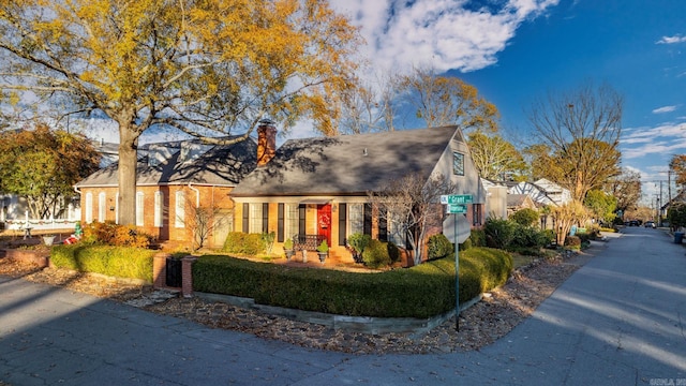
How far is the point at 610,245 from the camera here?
105 ft

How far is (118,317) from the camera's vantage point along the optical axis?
9320 mm

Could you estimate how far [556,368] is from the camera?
6.93 metres

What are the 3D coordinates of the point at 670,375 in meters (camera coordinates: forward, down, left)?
(6.59, 2.92, -5.22)

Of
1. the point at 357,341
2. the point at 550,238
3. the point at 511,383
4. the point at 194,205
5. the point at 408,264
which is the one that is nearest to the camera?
the point at 511,383

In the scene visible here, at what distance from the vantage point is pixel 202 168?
23.1 m

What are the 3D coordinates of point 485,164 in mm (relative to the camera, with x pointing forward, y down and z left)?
(44750, -3079, -15394)

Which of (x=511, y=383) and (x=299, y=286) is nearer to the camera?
(x=511, y=383)

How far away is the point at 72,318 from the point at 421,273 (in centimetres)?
787

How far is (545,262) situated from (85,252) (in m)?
19.6

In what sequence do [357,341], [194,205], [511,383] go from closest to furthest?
[511,383] → [357,341] → [194,205]

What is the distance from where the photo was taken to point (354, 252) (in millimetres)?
17141

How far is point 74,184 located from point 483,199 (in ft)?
96.5

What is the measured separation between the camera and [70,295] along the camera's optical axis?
36.7 ft

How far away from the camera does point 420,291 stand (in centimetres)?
863

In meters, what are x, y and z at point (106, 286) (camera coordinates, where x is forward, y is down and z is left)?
(12.18, 2.77, 6.97)

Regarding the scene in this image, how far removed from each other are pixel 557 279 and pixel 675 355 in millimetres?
8471

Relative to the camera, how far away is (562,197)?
53688 mm

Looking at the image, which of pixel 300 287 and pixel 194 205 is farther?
pixel 194 205

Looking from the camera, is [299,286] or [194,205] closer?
[299,286]

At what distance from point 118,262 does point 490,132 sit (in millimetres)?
39503

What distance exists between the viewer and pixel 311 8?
52.4 ft

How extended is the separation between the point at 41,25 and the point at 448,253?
16197 mm
